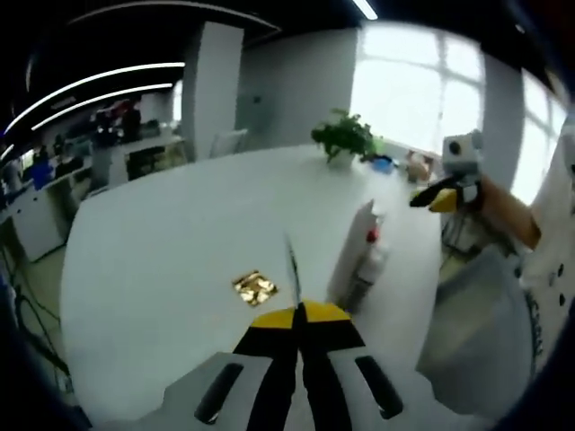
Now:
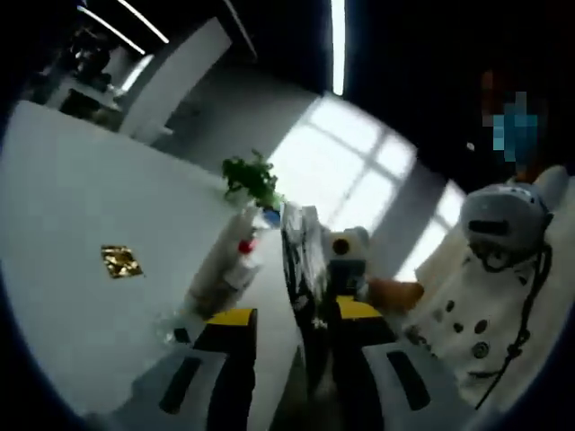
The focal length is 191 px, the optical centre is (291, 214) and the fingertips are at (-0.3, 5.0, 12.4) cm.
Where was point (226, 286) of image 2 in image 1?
[361, 282]
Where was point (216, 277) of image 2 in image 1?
[351, 275]
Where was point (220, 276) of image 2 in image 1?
[354, 272]
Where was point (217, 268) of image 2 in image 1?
[350, 268]
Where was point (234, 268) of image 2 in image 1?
[365, 261]
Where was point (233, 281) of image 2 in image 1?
[366, 275]
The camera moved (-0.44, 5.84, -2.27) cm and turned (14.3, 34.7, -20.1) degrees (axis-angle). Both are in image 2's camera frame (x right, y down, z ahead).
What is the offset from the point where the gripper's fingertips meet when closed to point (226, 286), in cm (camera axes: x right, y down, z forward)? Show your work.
Same point in image 1: (361, 282)
Lens distortion: small
Without the rotation = (361, 282) rotated by (-14.3, -34.7, 20.1) degrees = (203, 345)
Shift in y = 345 − 286 = 59 px
Pixels from centre = 345 − 214 = 131 px
Depth = (focal length × move down − pixels from centre × move ahead) / shift = (191 × 5.84 − 131 × (-2.27)) / 59 = (1115.44 − (-297.37)) / 59 = 1412.81 / 59 = 23.9 cm
Right of the camera ≈ -8.9 cm
Down from the camera ≈ 9.9 cm
From the fingertips = (right, down, depth) − fingertips = (-8.9, 9.9, 23.9) − (-0.3, 5.0, 12.4) = (-8.6, 4.9, 11.5) cm
Would the fingertips close on that exact spot? no
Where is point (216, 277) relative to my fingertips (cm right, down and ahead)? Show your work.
Same point in image 1: (351, 275)
Lens distortion: small
Without the rotation = (351, 275) rotated by (-14.3, -34.7, 20.1) degrees = (194, 335)
Shift in y = 335 − 277 = 58 px
Pixels from centre = 335 − 214 = 121 px
Depth = (focal length × move down − pixels from centre × move ahead) / shift = (191 × 5.84 − 121 × (-2.27)) / 58 = (1115.44 − (-274.67)) / 58 = 1390.11 / 58 = 24.0 cm
Right of the camera ≈ -10.4 cm
Down from the camera ≈ 8.8 cm
From the fingertips = (right, down, depth) − fingertips = (-10.4, 8.8, 24.0) − (-0.3, 5.0, 12.4) = (-10.1, 3.8, 11.6) cm
Would the fingertips close on that exact spot? no
